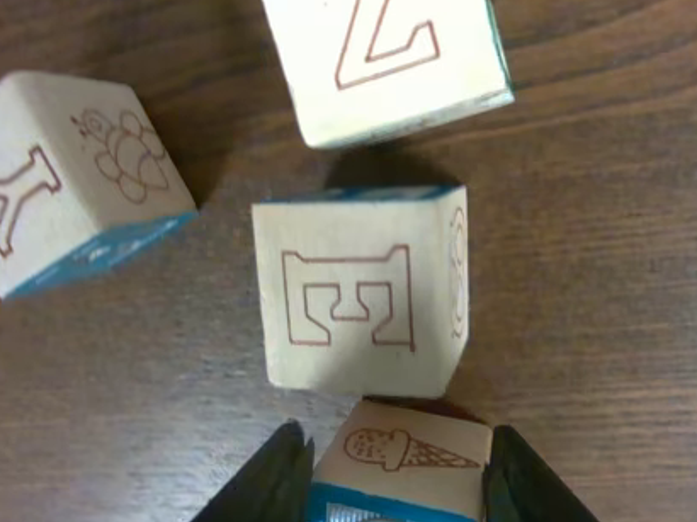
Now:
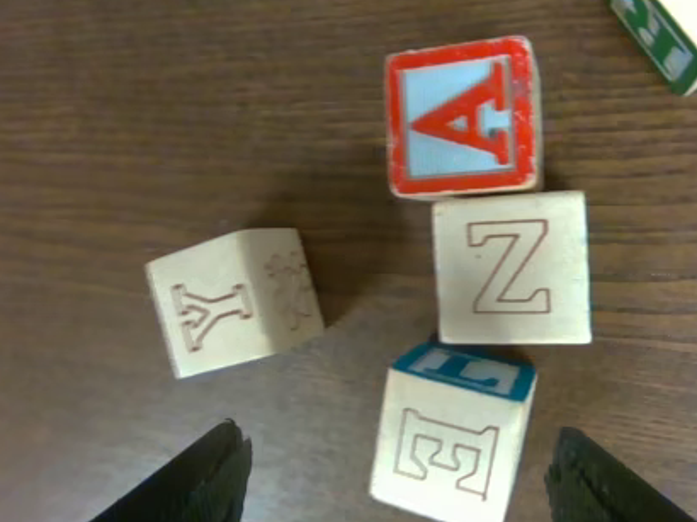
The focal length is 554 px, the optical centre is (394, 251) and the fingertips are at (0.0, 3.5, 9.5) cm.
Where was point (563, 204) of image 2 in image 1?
out of view
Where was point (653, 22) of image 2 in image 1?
out of view
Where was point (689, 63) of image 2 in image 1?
out of view
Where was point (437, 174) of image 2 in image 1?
out of view
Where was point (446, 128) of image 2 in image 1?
out of view
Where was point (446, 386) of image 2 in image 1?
[328, 206]
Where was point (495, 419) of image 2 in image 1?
[401, 233]
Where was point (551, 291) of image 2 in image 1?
[435, 23]
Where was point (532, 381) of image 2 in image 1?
[457, 194]
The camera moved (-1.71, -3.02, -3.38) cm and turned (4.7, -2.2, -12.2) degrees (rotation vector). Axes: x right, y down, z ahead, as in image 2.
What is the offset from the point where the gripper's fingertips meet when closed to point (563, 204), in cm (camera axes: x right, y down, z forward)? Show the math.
Match in image 1: out of view, so can't triangulate
Depth by eye ≈ 10.7 cm
Right of the camera = (x − centre x) × depth / focal length = (563 − 394) × 10.7 / 554 = 3.3 cm
Down from the camera = (y − centre y) × depth / focal length = (204 − 251) × 10.7 / 554 = -0.9 cm
Offset = (right, down, depth) − fingertips = (3.3, -0.9, 10.7) − (0.0, 3.5, 9.5) = (3.3, -4.4, 1.2) cm
Would closing now pinch that exact spot? no
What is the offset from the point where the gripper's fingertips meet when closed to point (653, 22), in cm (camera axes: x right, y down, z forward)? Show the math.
Match in image 1: out of view, so can't triangulate
Depth by eye ≈ 11.0 cm
Right of the camera = (x − centre x) × depth / focal length = (653 − 394) × 11.0 / 554 = 5.1 cm
Down from the camera = (y − centre y) × depth / focal length = (22 − 251) × 11.0 / 554 = -4.5 cm
Offset = (right, down, depth) − fingertips = (5.1, -4.5, 11.0) − (0.0, 3.5, 9.5) = (5.1, -8.0, 1.5) cm
Would closing now pinch that exact spot? no
